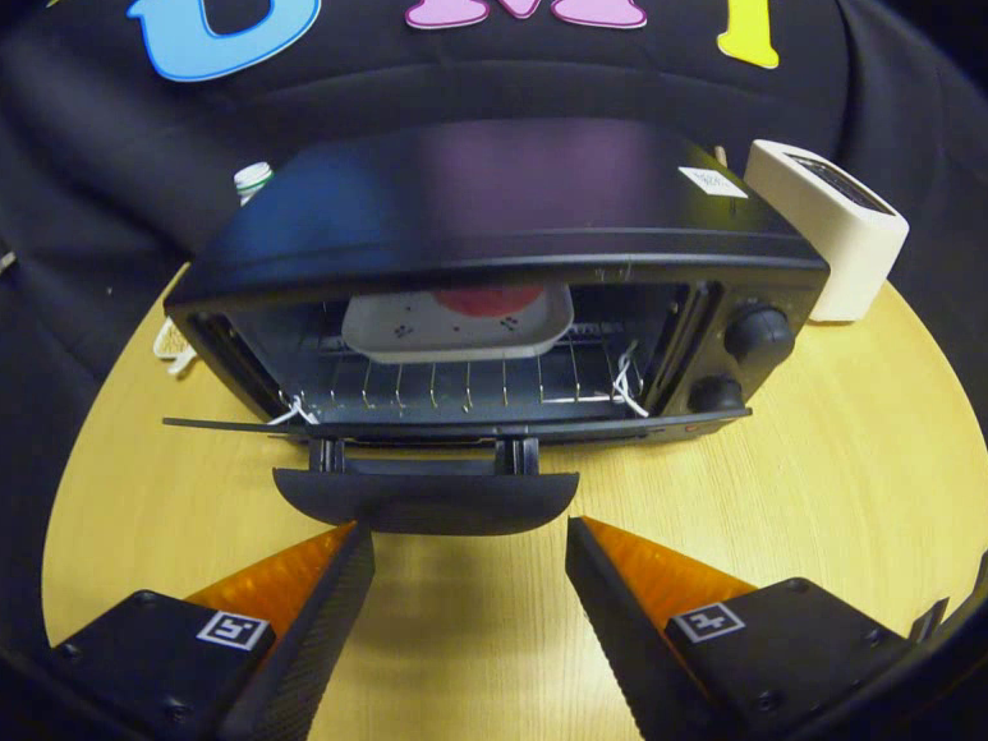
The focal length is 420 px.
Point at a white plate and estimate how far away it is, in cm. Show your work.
Pixel: (401, 327)
Endpoints: (342, 331), (573, 320)
Size in the image = sqrt((573 - 342)^2 + (331 - 320)^2) = 231 px
Physical size ≈ 15.1 cm
Depth = focal length * physical size / size in the image = 420 * 15.1 / 231 = 27.5 cm
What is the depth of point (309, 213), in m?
0.187
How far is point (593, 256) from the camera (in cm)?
14.0
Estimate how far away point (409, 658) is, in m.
0.190
